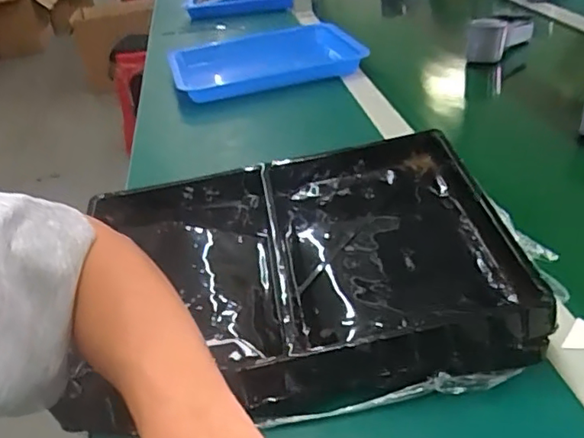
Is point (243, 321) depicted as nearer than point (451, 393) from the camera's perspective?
No

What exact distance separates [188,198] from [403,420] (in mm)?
335

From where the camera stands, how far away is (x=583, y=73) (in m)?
1.05

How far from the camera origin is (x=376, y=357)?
398mm

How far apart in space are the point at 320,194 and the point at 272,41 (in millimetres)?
715

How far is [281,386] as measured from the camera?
1.305ft

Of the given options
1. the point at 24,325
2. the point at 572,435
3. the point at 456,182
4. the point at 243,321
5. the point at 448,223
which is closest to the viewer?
the point at 24,325

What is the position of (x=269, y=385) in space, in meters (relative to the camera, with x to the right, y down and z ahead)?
(-0.016, 0.119, 0.398)

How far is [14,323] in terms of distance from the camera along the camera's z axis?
312mm

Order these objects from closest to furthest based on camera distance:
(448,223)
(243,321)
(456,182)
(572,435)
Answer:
(572,435) → (243,321) → (448,223) → (456,182)

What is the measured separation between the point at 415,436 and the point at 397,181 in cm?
28.1

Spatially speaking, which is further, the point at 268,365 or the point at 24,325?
the point at 268,365

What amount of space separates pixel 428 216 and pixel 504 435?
0.747ft

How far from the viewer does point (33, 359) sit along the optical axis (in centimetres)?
32.4

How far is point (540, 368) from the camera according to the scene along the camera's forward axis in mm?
420

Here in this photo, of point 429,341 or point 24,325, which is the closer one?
point 24,325

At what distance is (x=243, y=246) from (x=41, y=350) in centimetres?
26.2

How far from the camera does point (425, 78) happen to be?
6.433 ft

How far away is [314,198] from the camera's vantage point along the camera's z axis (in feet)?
2.03

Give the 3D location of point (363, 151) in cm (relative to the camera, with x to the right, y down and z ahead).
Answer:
(7.4, -6.6, 62.3)

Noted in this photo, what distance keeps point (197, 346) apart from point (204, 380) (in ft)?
0.10

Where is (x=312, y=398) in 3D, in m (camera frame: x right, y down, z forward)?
(0.015, 0.129, 0.399)

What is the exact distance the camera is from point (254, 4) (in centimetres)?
158.2
